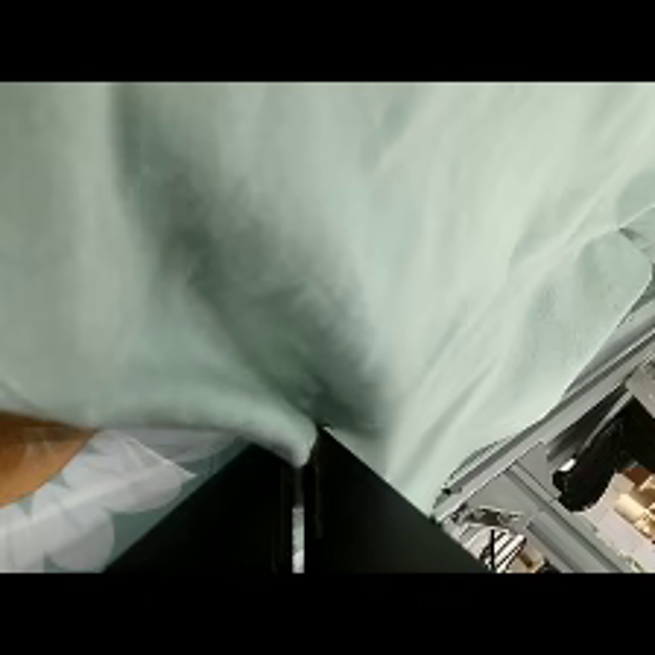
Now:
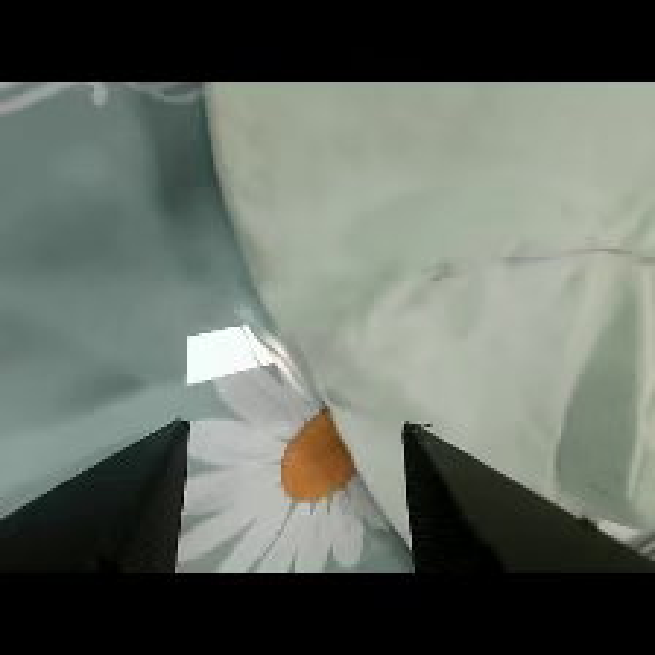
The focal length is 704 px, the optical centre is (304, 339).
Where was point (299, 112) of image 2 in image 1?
out of view
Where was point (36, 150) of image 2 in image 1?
out of view
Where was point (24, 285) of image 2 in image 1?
out of view
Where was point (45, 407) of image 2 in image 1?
out of view
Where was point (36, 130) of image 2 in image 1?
out of view
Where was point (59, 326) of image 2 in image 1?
out of view
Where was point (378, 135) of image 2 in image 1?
out of view
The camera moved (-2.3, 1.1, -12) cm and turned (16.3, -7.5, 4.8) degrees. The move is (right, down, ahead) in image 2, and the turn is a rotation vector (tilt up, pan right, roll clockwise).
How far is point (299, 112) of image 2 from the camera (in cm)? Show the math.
Same point in image 1: out of view, so can't triangulate
Estimated depth ≈ 16.7 cm
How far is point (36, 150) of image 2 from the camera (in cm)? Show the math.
Same point in image 1: out of view, so can't triangulate
Estimated depth ≈ 13.6 cm
